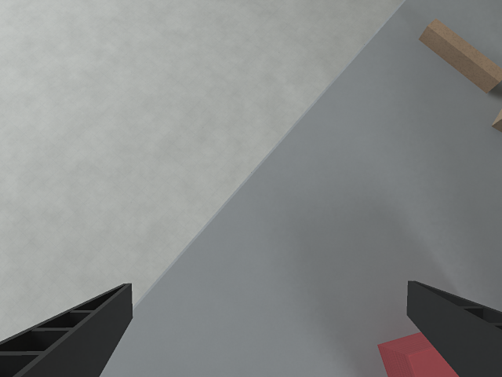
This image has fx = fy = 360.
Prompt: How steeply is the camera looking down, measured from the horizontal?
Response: 73°.

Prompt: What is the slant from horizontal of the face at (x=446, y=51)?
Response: 90°.

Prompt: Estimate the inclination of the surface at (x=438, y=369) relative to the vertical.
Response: 90°.

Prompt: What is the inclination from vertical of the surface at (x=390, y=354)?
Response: 0°.

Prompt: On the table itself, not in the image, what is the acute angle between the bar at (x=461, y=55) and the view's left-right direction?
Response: 47°.

